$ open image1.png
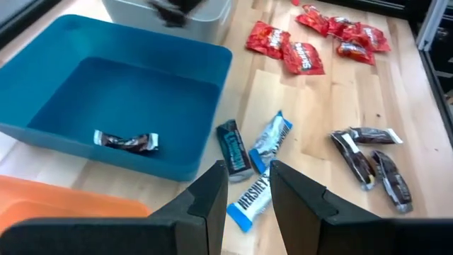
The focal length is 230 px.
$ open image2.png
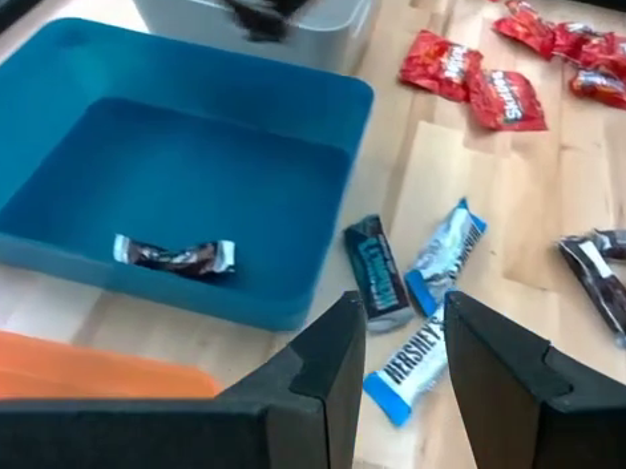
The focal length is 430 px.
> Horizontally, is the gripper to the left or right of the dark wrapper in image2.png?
left
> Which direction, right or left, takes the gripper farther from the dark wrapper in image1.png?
left
